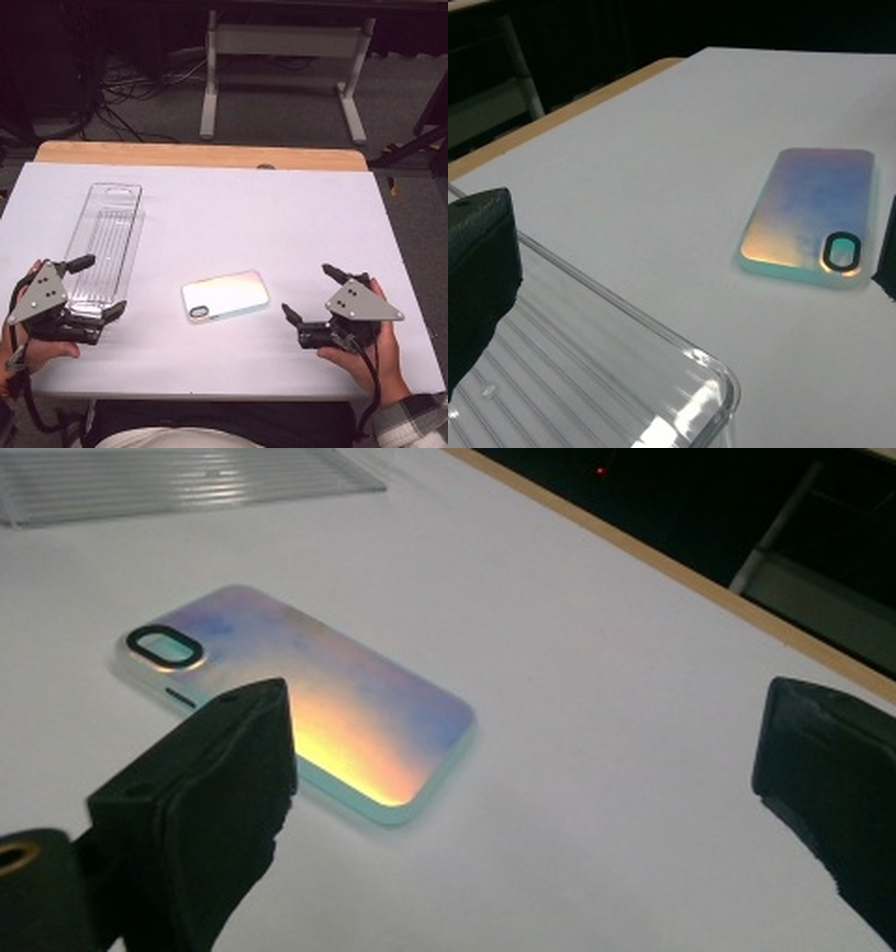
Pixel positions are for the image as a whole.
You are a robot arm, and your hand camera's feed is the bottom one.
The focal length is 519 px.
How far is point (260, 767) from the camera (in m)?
0.074
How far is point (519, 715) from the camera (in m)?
0.256
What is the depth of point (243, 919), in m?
0.154
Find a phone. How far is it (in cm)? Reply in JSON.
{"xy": [308, 691], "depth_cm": 21.7}
